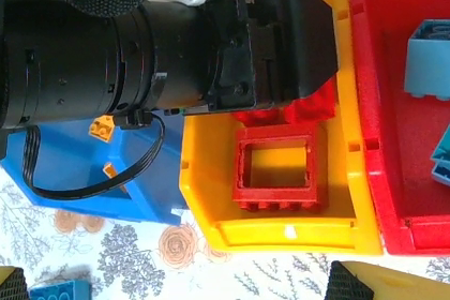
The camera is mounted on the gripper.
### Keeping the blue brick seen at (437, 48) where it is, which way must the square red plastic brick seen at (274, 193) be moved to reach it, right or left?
right

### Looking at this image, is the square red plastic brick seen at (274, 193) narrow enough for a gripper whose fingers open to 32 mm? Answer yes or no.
No.

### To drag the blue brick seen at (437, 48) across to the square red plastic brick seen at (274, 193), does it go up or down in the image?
down

